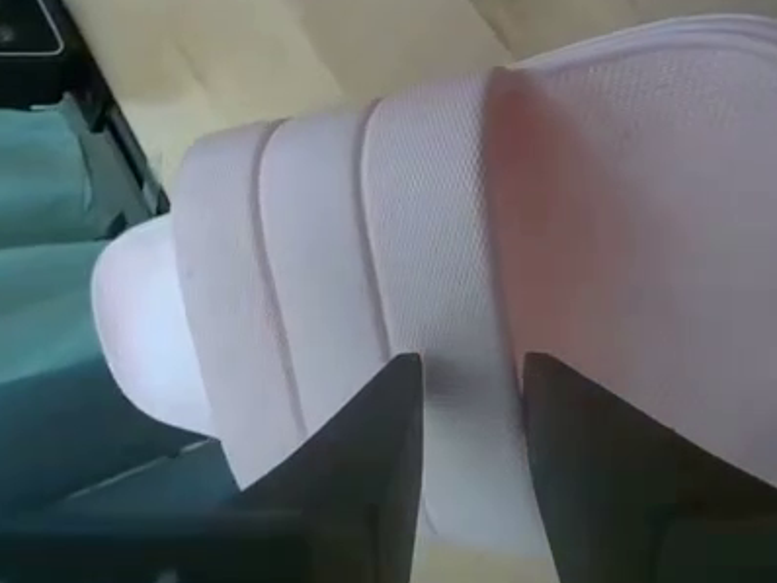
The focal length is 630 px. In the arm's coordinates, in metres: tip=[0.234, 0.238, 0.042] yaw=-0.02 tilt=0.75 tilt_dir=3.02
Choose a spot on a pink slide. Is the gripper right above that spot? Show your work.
Pink slide: pixel (623, 205)
Where the gripper would land: (496, 364)
Gap right in the image ~ 0.005 m
Gap up in the image ~ 0.025 m
Image right, in the arm's axes = (cos(yaw), sin(yaw)) = (cos(-0.02), sin(-0.02)) = (1.000, -0.020)
Image up, in the arm's axes = (-sin(yaw), cos(yaw)) = (0.020, 1.000)
Move = gap right * image right + gap up * image up = 0.005 * (1.000, -0.020) + 0.025 * (0.020, 1.000) = (0.005, 0.025) m
New position = tip + move = (0.234, 0.238) + (0.005, 0.025) = (0.239, 0.263) m
Length of the move = sqrt(0.005**2 + 0.025**2) = 0.025 m
Lined up (within 0.02 m)? 0.025 >= 0.02, so no
